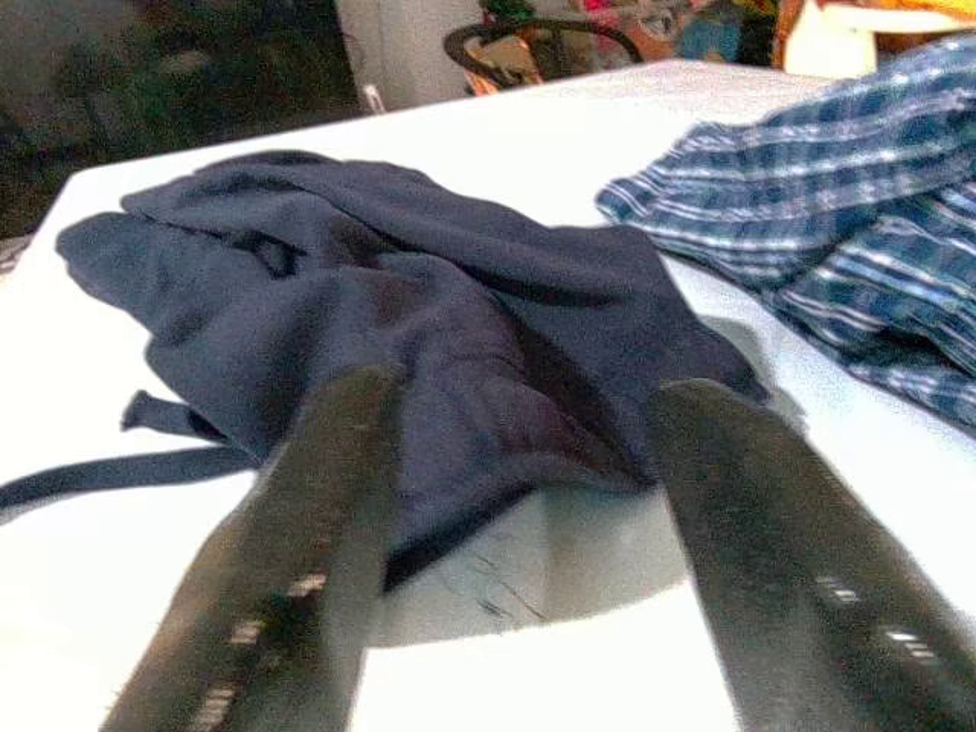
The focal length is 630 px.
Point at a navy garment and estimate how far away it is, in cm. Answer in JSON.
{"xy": [429, 281], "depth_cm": 23.5}
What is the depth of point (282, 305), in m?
0.207
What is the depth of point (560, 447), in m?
0.161
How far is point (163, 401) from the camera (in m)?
0.251
